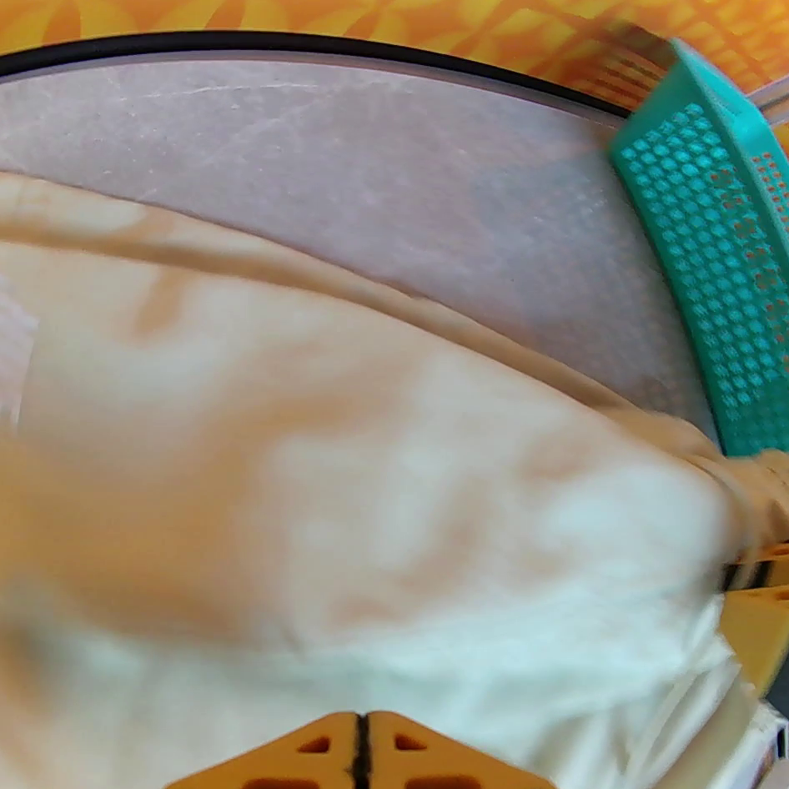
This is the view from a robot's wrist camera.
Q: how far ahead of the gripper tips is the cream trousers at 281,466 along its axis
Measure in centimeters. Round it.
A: Roughly 7 cm
